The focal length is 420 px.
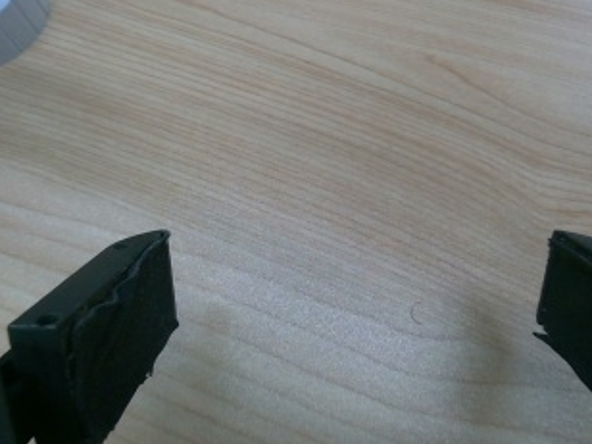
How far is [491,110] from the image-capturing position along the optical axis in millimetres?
139

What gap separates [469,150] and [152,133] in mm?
105

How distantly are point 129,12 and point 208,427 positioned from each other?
0.154 m

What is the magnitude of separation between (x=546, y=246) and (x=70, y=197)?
0.145 m

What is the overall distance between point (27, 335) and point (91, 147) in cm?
9.6

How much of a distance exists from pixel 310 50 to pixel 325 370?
11.2 cm

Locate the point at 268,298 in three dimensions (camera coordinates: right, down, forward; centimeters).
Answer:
(-0.7, 2.1, 11.5)

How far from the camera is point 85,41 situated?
161 millimetres

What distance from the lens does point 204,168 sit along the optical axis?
134mm

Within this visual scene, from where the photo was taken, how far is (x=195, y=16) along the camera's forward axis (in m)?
0.164

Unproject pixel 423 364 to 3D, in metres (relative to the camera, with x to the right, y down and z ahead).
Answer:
(0.033, 0.037, 0.106)

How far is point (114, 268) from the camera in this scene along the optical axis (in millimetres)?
75

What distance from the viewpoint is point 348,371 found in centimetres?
10.6

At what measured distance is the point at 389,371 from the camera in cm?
10.6

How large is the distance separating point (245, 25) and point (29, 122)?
0.083m

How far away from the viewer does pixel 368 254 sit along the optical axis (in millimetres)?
119

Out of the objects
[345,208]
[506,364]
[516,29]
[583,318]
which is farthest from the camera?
[516,29]

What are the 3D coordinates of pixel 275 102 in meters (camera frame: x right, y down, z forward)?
(-0.007, -0.041, 0.144)

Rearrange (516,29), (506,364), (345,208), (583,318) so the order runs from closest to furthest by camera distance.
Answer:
(583,318), (506,364), (345,208), (516,29)

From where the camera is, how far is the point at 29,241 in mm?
127

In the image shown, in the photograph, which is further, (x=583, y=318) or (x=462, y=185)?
(x=462, y=185)

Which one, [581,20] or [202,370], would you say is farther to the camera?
[581,20]
